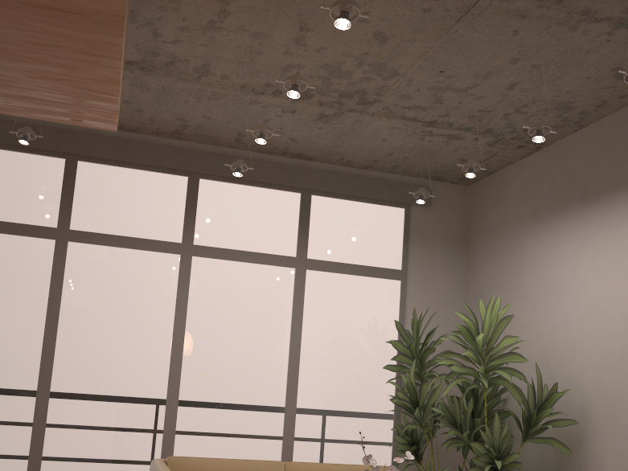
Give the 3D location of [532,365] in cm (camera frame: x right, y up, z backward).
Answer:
(171, -102, -554)

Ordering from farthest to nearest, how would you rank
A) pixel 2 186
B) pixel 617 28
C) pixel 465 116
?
1. pixel 2 186
2. pixel 465 116
3. pixel 617 28

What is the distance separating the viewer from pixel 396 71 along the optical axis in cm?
466

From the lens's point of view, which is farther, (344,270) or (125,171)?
(344,270)

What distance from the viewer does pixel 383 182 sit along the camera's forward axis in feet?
21.9

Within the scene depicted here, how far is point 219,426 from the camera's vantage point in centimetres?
586

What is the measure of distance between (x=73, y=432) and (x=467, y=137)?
391 centimetres

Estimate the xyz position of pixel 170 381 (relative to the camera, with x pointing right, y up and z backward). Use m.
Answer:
(-1.19, -1.21, -5.81)

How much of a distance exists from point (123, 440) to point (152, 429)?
0.24 metres

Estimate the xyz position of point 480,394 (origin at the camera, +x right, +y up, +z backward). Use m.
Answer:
(1.25, -1.20, -5.30)

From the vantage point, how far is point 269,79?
4.82 meters

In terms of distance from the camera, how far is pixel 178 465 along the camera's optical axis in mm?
4553

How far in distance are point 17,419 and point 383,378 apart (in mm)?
3099

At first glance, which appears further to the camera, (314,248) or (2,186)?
(314,248)

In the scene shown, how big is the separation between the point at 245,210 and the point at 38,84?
10.3ft

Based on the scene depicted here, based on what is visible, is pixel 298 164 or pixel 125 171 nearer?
pixel 125 171

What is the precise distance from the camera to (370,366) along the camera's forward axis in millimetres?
6343

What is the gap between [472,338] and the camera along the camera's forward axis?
4926 millimetres

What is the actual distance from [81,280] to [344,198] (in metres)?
2.43

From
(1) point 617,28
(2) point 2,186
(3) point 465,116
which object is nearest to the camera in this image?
(1) point 617,28

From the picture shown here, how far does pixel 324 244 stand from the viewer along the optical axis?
643cm

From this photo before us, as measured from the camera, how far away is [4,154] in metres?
5.77

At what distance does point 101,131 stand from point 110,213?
71cm
